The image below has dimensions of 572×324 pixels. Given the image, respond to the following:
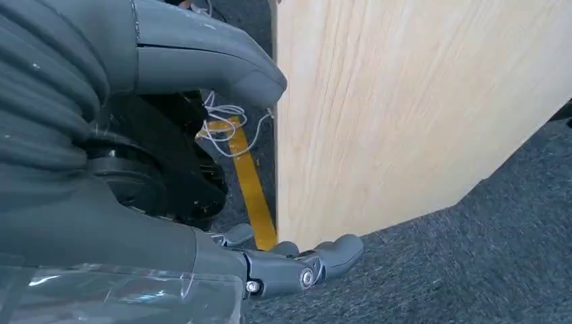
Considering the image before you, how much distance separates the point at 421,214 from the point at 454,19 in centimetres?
67.2

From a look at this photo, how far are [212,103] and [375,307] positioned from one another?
0.869 m

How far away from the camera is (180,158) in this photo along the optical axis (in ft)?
1.143

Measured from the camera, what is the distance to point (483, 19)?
0.325 meters

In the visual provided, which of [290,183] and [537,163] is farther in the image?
[537,163]

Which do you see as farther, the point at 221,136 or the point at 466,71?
the point at 221,136

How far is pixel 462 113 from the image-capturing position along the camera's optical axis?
1.546 feet

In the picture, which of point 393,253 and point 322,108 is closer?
point 322,108

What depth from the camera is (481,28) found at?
335 millimetres

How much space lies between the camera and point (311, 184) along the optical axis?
0.500m

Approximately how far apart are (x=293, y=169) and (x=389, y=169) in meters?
0.209

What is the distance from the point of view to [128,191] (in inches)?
10.45

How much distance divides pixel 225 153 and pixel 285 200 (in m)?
0.539

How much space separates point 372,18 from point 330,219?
0.459m

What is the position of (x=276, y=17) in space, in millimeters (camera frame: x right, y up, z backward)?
(-9, 127, -252)

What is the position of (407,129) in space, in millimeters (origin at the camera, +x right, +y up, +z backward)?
(191, 55, -458)

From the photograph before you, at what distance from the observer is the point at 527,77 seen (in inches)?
17.66

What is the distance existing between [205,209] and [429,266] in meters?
0.666

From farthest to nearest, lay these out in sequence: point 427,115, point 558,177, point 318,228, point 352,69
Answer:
point 558,177
point 318,228
point 427,115
point 352,69

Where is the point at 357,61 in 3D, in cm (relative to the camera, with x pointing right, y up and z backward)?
(7.7, 11.2, -31.6)

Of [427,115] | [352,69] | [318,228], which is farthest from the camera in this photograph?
[318,228]

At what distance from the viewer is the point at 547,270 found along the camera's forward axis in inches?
32.35

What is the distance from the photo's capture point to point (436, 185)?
706 millimetres
